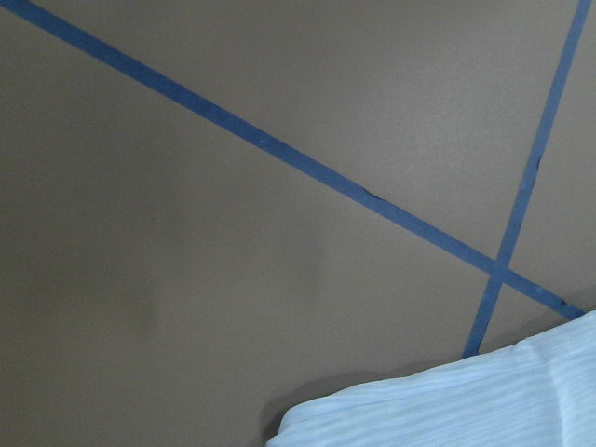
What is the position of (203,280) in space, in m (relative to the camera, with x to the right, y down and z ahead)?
(-0.048, 0.028, 0.221)

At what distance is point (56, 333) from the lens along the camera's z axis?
20.0cm

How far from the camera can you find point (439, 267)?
256 millimetres

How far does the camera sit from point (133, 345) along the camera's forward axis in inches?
8.20

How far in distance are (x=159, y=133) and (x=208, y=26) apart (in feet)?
0.223

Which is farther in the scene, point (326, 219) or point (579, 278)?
point (579, 278)

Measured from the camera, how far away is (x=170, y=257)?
0.716 feet

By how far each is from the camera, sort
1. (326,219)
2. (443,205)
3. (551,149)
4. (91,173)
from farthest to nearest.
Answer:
(551,149), (443,205), (326,219), (91,173)

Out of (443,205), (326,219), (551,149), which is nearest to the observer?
(326,219)

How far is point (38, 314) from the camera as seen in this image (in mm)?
199

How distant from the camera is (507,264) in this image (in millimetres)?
269

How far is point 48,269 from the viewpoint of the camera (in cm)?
20.3

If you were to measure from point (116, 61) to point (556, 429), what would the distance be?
319 millimetres

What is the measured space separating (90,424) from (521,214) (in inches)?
10.58

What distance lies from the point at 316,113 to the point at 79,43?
0.422 ft

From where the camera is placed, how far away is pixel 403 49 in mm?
269

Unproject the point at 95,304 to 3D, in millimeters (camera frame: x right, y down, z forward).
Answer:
(-97, 37, 206)

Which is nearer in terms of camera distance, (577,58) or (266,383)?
(266,383)

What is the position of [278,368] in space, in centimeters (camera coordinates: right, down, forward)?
(-1.0, 7.4, 22.5)

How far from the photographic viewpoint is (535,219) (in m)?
0.279

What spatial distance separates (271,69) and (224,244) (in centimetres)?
10.3

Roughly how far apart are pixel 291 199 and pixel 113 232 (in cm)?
9.3

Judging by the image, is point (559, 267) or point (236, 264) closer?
point (236, 264)
